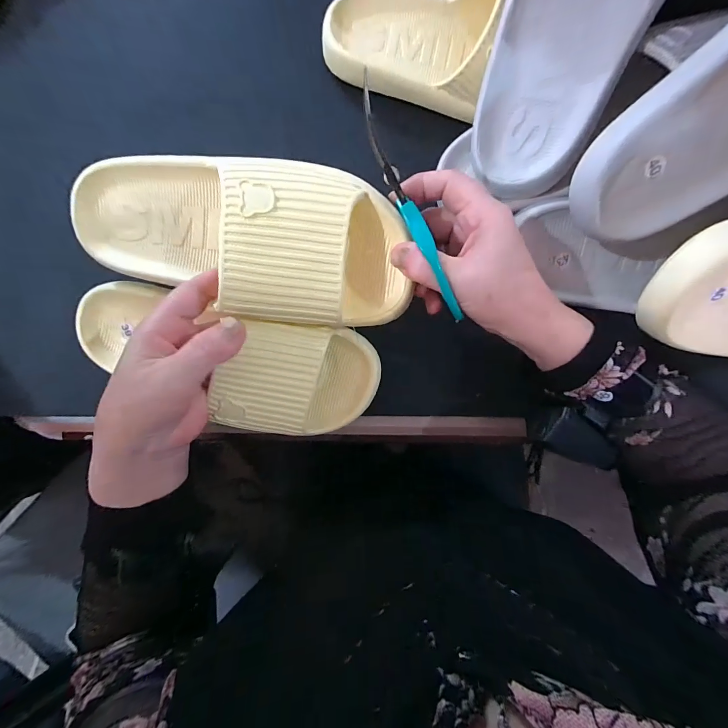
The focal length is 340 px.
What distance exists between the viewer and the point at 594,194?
0.225 m

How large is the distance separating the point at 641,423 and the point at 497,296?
14.6 cm

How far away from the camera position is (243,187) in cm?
20.5

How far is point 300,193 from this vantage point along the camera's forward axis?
213mm

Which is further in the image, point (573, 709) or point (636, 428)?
point (636, 428)

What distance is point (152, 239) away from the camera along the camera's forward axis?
0.840ft

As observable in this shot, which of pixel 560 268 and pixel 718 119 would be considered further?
pixel 560 268

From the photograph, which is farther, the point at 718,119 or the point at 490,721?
the point at 718,119

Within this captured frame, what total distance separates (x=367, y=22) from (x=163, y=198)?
0.249m

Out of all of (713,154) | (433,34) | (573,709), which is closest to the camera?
(573,709)

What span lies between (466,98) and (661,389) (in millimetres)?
281

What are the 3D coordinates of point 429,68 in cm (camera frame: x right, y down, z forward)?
(6.1, -27.3, 31.6)

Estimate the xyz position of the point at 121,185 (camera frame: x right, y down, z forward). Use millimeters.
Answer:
(-176, -129, 248)

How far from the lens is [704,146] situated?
0.709 feet

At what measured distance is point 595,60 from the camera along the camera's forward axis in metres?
0.235

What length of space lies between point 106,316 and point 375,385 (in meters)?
0.236

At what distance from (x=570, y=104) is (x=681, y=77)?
67 mm

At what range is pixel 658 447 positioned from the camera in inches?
10.57

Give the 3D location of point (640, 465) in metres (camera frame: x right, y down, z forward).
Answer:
(0.232, 0.085, 0.286)

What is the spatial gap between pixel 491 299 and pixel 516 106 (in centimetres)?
16.9

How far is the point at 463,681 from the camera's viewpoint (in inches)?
6.77

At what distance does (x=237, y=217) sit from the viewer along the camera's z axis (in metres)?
0.203

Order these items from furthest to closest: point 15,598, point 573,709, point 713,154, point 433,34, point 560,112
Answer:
1. point 15,598
2. point 433,34
3. point 560,112
4. point 713,154
5. point 573,709
